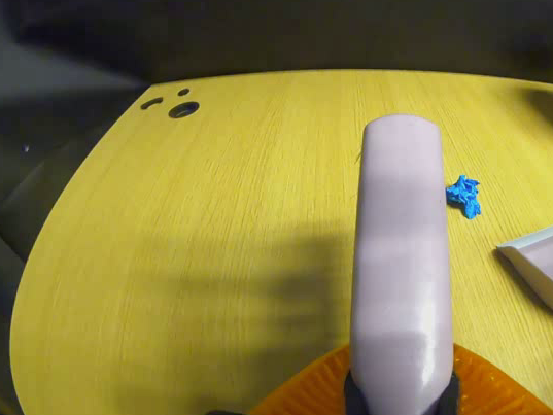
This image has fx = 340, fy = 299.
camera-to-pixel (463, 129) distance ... 38.3 centimeters.
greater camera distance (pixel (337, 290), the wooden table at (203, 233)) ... The wooden table at (203, 233).
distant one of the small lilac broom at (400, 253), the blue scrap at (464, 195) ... The blue scrap.
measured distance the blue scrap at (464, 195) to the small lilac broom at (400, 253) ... 23.0 centimeters.
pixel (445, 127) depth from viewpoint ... 39.0 centimeters.
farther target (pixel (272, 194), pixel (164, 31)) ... Pixel (164, 31).
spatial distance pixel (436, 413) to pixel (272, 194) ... 29.2 centimeters.
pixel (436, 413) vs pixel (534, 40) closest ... Pixel (436, 413).
